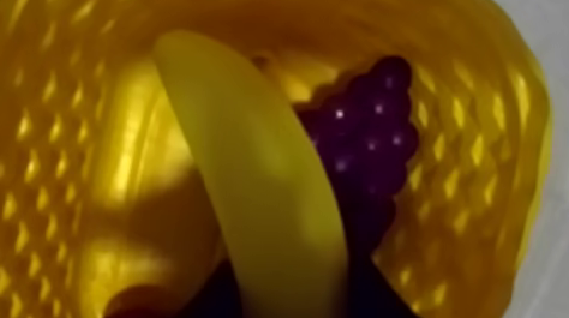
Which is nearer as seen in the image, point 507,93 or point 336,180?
point 507,93

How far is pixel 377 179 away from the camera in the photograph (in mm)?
186

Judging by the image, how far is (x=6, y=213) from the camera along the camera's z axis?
0.13m

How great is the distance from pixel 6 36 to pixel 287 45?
0.399 ft

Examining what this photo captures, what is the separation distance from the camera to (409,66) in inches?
7.46

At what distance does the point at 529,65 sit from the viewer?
139 mm

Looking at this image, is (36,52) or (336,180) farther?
(336,180)

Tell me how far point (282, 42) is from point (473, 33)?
0.278 ft

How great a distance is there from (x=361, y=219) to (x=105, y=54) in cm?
12.1

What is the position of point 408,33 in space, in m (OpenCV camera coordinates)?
(0.049, -0.050, 0.175)

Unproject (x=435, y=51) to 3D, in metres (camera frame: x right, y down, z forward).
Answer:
(0.059, -0.043, 0.174)

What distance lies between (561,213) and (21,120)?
0.943ft

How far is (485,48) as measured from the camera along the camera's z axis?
151 millimetres

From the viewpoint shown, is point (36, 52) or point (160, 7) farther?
point (160, 7)

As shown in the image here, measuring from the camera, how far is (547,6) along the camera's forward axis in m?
0.24

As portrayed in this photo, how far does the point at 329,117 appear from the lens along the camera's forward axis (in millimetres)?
187

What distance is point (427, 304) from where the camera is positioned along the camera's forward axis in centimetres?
17.9
